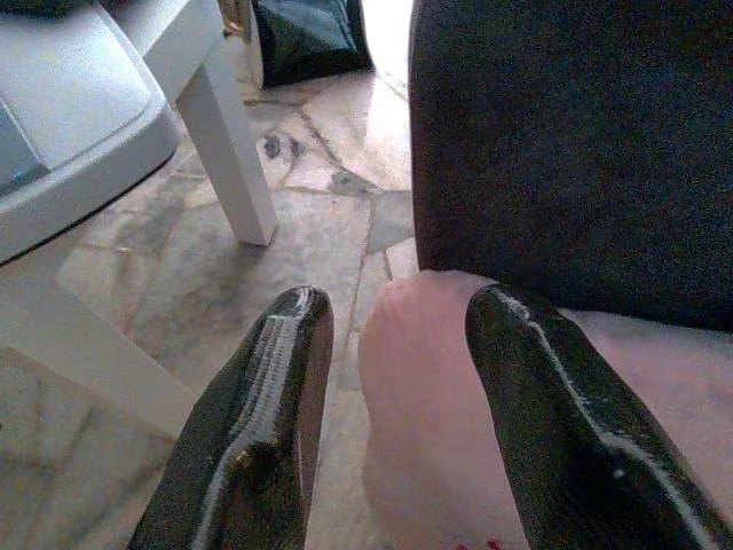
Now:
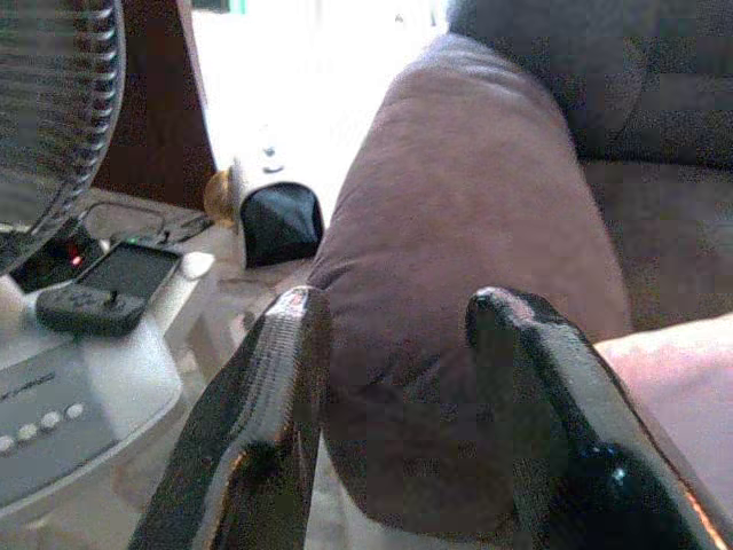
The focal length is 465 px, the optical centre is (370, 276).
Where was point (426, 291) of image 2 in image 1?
out of view
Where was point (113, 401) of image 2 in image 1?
[38, 106]
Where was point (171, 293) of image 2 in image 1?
[147, 5]
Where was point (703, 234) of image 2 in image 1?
out of view
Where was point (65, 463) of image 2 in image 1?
out of view
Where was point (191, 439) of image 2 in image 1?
on the gripper
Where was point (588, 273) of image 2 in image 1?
out of view
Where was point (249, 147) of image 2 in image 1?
out of view
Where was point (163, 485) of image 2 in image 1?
on the gripper
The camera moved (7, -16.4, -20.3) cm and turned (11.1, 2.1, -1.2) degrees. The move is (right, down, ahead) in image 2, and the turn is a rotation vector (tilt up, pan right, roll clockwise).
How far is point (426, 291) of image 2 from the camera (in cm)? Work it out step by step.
Same point in image 1: out of view, so can't triangulate
Depth ≈ 31.2 cm
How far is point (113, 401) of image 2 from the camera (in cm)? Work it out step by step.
Same point in image 1: (38, 106)
Lens distortion: small
With the camera's turn undone = (38, 106) rotated by (-11.1, -2.1, 1.2) degrees = (32, 193)
Shift in y = 193 - 401 = -208 px
Pixels from centre = 193 - 276 = -83 px
Depth = (focal length × move down - pixels from centre × move ahead) / shift = (465 × (-16.4) - (-83) × (-20.3)) / (-208) = (-7626 - 1684.9) / (-208) = -9310.9 / (-208) = 44.8 cm
